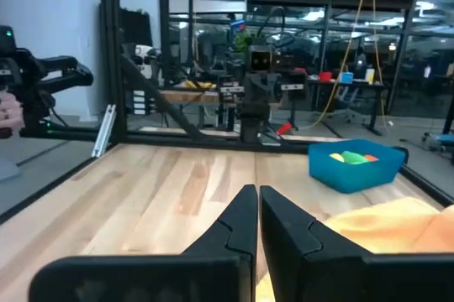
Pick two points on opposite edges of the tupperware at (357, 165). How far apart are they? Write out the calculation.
Actual span ~ 20.4 cm
Opposite edges: (308, 168), (405, 163)
Span in pixels = sqrt((405 - 308)**2 + (168 - 163)**2) = 97 px
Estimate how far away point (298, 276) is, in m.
0.06
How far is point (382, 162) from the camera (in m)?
0.54
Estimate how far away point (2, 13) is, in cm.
353.3
